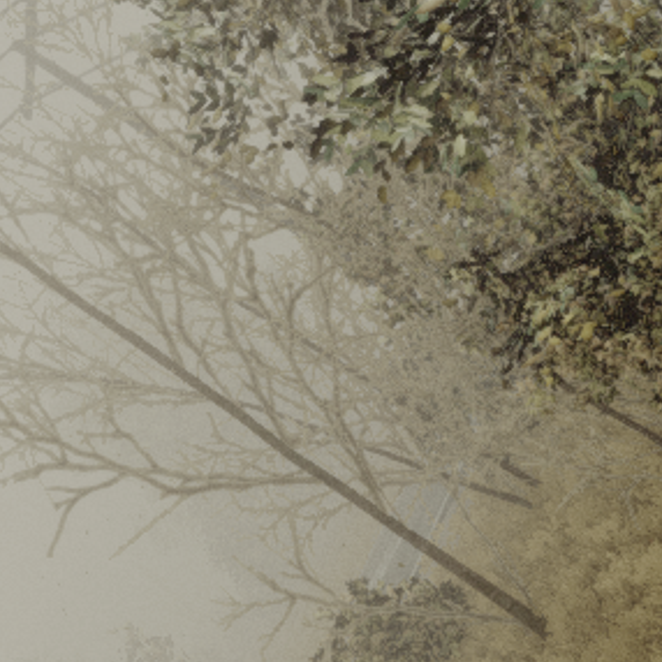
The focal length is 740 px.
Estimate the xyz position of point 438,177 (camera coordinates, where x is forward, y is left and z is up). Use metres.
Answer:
(8.09, -1.20, 1.73)

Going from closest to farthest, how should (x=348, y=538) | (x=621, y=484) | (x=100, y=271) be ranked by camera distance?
(x=621, y=484) < (x=100, y=271) < (x=348, y=538)

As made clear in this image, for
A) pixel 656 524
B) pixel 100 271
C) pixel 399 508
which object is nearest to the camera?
pixel 656 524

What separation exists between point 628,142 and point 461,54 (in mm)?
2326

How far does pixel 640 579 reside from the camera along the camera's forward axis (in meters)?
7.27

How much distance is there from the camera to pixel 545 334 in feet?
18.0

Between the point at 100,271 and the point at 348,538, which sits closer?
the point at 100,271

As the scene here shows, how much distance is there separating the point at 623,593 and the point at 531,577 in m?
2.51

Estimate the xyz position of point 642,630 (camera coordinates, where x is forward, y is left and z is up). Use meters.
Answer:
(7.00, -2.89, -2.75)

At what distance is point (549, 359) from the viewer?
225 inches

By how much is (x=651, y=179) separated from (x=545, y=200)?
3.84 ft

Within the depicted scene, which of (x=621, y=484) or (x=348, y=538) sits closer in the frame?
(x=621, y=484)

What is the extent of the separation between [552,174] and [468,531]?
8.34 m

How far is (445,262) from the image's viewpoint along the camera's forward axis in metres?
7.87

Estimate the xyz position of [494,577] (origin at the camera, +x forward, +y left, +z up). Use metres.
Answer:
(11.13, -2.42, -3.59)

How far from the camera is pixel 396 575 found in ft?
59.3

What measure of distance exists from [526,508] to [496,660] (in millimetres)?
2674
